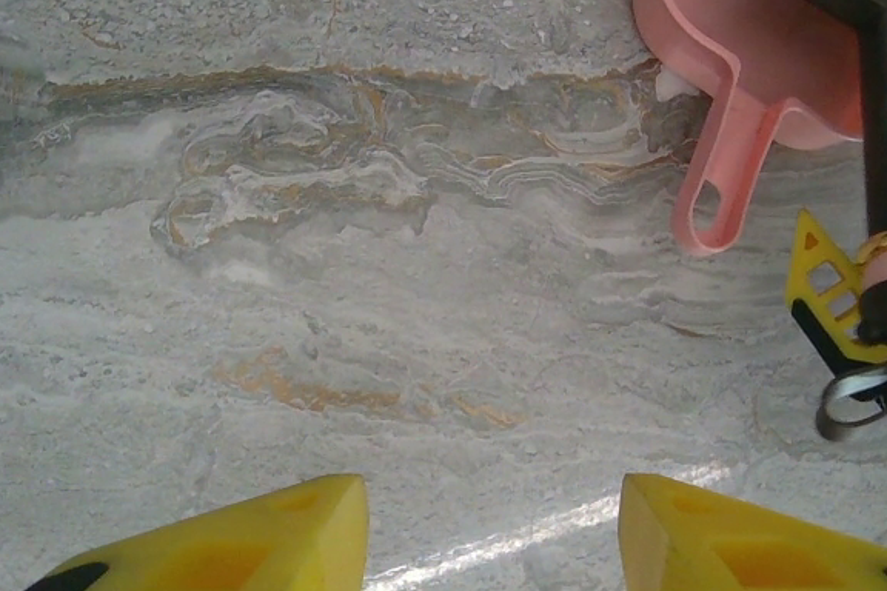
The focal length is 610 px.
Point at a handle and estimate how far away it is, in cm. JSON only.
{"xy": [739, 130], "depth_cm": 24.5}
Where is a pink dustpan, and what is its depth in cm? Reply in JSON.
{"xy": [776, 65], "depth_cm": 26.1}
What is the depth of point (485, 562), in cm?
24.7
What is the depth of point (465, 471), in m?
0.246
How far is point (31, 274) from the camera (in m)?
0.215
